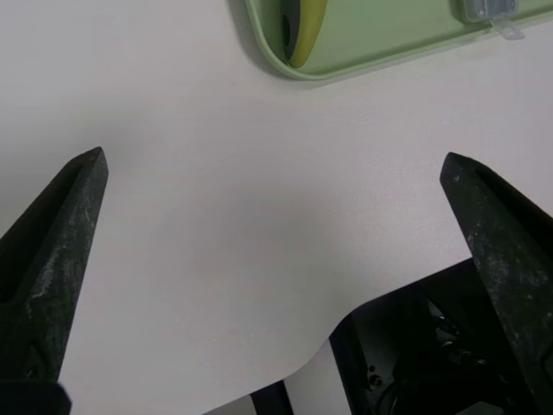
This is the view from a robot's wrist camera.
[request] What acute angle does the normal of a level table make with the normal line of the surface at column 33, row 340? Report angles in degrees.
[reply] 78
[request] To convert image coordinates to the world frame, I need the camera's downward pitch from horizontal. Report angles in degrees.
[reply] 70
